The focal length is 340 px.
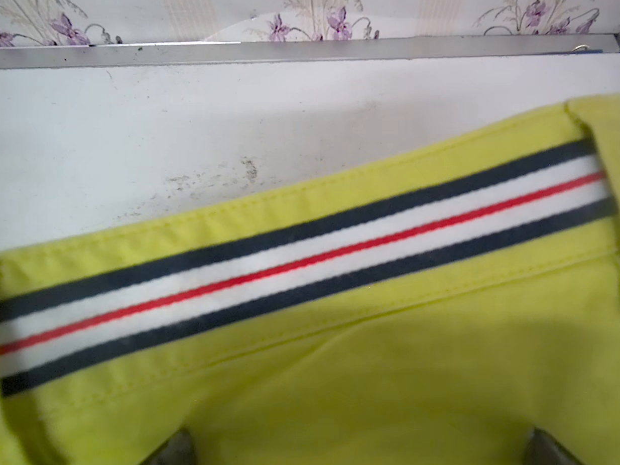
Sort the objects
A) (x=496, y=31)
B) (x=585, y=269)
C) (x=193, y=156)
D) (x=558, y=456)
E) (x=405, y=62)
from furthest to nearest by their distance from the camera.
(x=496, y=31) > (x=405, y=62) > (x=193, y=156) > (x=585, y=269) > (x=558, y=456)

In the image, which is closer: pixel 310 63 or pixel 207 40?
pixel 310 63

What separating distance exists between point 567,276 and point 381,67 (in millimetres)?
249

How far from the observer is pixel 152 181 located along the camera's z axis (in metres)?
0.262

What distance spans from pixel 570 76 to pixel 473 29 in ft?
0.339

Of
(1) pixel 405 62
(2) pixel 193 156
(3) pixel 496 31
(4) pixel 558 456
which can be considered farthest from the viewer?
(3) pixel 496 31

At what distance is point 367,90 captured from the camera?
0.289 meters

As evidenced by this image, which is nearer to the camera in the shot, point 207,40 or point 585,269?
point 585,269

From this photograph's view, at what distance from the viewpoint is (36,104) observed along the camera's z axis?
29.2 cm

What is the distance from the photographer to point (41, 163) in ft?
0.888

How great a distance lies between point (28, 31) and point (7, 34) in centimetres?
1.6

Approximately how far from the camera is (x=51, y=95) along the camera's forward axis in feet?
0.973

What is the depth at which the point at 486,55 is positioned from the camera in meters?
0.308

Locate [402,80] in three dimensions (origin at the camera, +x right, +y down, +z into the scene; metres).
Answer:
(0.082, -0.122, 0.292)

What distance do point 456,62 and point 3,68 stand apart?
0.376m

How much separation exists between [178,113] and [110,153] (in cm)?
5.6

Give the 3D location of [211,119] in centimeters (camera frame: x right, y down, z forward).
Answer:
(-7.4, -8.1, 28.1)

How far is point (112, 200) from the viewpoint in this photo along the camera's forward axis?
0.257 metres

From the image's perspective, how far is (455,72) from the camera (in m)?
0.294

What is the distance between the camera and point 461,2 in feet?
1.038

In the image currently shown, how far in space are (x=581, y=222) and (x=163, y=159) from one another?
0.852 feet

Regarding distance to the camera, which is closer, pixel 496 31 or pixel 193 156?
pixel 193 156

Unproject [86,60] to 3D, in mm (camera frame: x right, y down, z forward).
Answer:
(-180, -130, 313)
